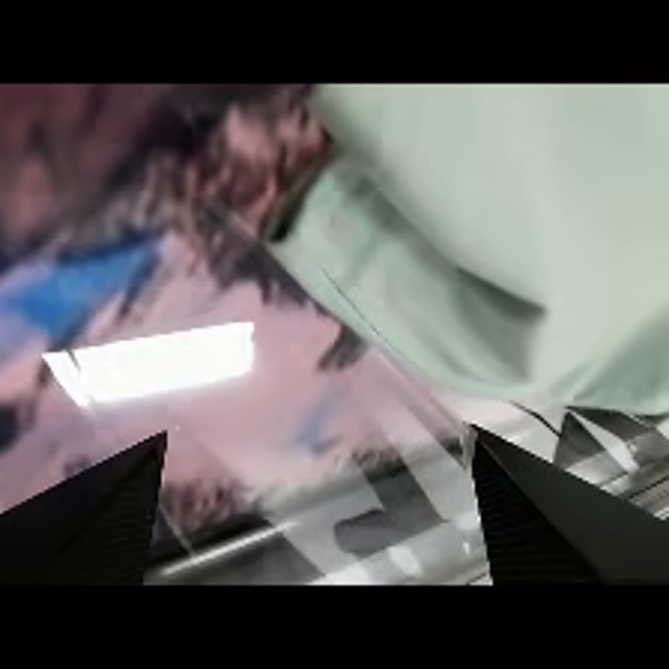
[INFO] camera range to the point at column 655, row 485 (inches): 22.6
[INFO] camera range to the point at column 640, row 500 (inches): 22.5
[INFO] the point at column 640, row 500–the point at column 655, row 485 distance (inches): 0.7
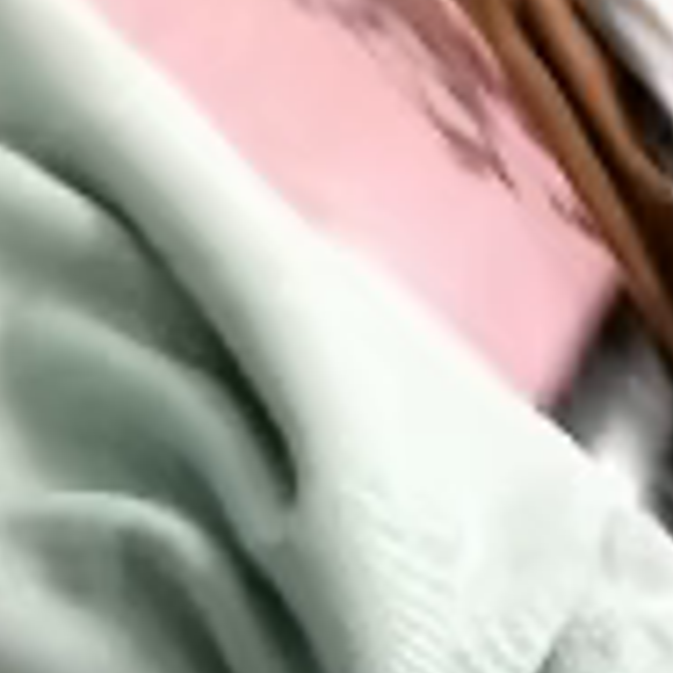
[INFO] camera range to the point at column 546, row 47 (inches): 34.8
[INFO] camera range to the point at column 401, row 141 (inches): 30.3
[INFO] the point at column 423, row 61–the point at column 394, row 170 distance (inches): 2.7
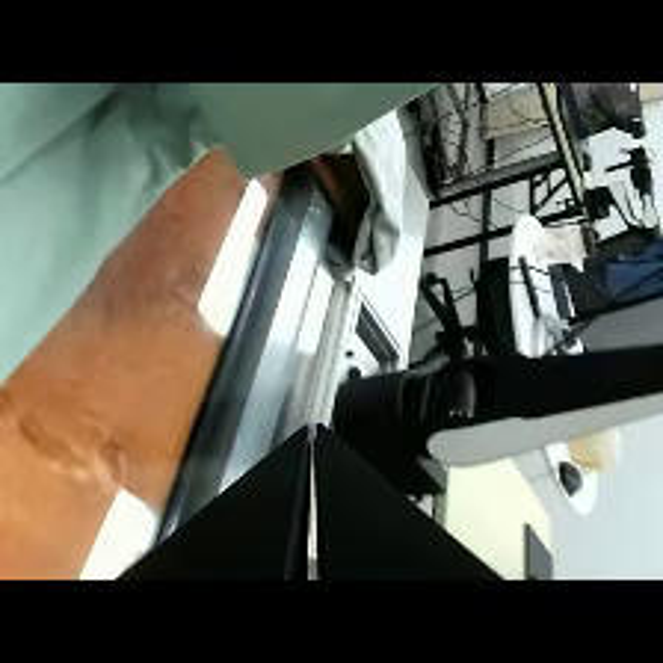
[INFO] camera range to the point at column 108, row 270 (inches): 19.9
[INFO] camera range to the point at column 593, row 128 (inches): 105.7
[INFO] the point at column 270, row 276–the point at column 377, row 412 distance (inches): 6.4
